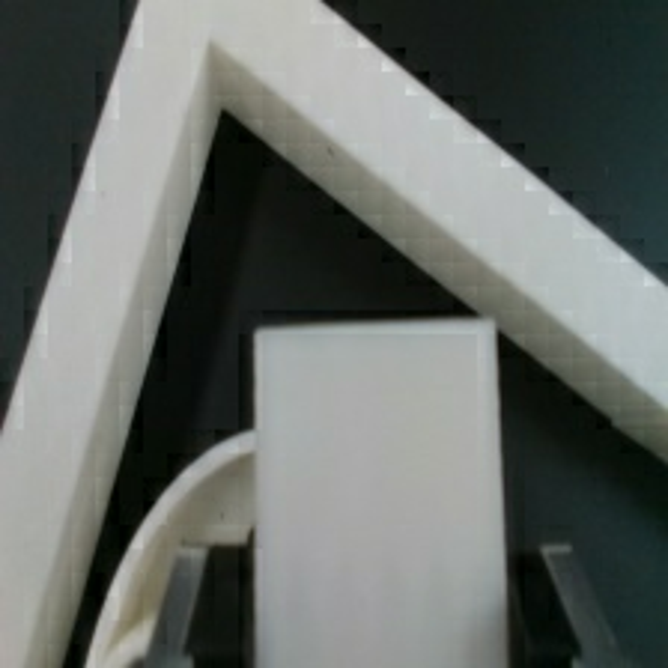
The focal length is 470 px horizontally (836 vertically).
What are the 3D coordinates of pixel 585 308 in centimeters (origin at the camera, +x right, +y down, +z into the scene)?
(7.3, -0.3, 14.0)

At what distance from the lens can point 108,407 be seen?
0.13 metres

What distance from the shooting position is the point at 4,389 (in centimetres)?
14.7

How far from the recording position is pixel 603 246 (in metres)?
0.14

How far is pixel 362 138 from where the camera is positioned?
5.36 inches

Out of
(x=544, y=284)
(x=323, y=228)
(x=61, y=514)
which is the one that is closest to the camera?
(x=61, y=514)

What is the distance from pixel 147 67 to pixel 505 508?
0.14 m

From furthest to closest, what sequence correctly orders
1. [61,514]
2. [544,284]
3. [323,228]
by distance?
[323,228]
[544,284]
[61,514]

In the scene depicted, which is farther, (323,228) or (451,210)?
(323,228)

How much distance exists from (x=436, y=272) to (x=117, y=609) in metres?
0.11

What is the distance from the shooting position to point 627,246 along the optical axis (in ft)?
0.57

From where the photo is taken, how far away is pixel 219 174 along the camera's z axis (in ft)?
0.52

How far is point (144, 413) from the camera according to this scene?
0.15 meters

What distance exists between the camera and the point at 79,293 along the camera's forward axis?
123 mm

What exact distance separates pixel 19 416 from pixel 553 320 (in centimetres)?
14.7

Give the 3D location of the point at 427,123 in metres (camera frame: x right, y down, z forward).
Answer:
(0.026, -0.034, 0.139)

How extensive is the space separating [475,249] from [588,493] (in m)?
0.07

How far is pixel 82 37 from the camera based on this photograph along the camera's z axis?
0.16 meters

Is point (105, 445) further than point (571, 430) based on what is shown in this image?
No

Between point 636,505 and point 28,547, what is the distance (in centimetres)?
19.1

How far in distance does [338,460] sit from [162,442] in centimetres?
9.2

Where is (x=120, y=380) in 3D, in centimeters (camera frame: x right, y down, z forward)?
(-6.1, 0.8, 13.3)

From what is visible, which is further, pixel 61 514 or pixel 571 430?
pixel 571 430
